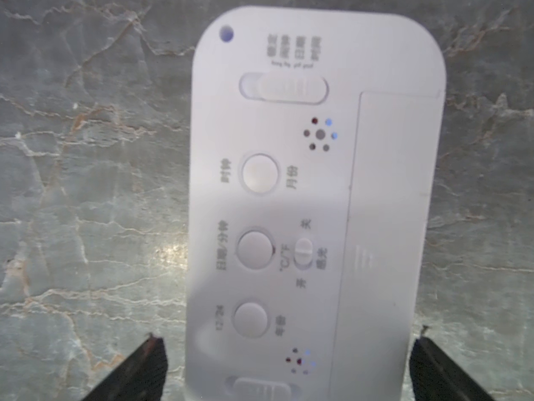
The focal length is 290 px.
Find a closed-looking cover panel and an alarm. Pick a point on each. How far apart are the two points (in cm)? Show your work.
Closed-looking cover panel: pixel (384, 233), depth ≈ 9.0 cm
Alarm: pixel (316, 218), depth ≈ 9.1 cm
Difference across the image ≈ 2.2 cm
Depth difference = 9.1 - 9.0 = 0.1 cm
Distance = √(difference across the image² + depth difference²) = √(2.2² + 0.1²) = 2.2 cm
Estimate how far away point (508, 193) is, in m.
0.13
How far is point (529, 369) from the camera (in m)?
0.14
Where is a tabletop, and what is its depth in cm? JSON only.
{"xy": [8, 167], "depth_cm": 14.5}
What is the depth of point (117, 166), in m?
0.14
